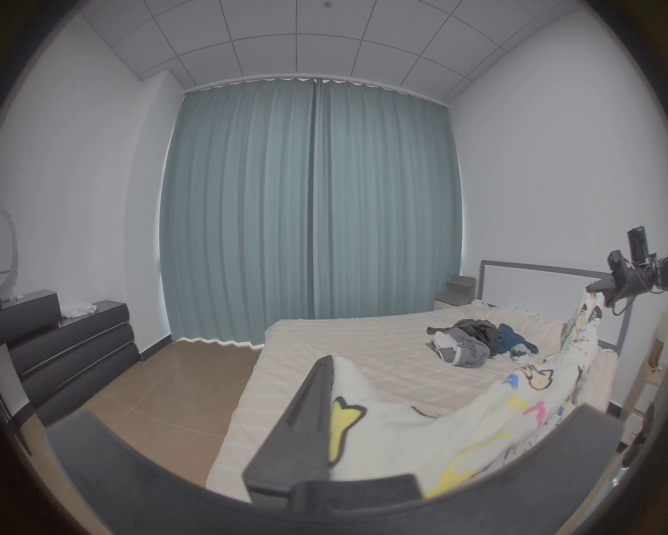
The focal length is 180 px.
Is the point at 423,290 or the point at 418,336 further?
the point at 423,290

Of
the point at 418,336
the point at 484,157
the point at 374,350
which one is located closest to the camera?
the point at 374,350

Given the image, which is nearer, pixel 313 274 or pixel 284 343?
pixel 284 343

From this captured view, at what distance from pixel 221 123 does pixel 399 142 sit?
6.208 feet

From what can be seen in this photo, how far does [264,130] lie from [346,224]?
1.249 metres

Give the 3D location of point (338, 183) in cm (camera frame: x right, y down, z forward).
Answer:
(4.5, -76.1, 155.9)

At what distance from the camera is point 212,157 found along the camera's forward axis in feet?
4.556

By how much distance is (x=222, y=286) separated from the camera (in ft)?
5.043

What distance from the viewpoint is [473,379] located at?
55.1cm

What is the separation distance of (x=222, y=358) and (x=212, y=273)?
804mm

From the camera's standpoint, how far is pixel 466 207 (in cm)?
174.0

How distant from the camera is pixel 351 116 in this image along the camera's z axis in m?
1.529

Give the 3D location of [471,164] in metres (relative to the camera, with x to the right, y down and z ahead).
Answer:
(1.574, -1.158, 1.556)

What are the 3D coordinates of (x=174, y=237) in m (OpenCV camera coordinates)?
(-1.577, -0.294, 1.404)

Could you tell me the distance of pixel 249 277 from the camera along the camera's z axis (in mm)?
1550

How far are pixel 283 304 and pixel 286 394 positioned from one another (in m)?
1.064

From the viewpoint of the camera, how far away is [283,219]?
152.6 cm

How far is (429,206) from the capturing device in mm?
1702

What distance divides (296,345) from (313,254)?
82.4 cm

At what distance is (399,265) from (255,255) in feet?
4.495

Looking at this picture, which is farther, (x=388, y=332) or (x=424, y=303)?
(x=424, y=303)

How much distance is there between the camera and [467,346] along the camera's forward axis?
2.295ft

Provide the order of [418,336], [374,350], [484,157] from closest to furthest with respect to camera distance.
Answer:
[374,350], [418,336], [484,157]
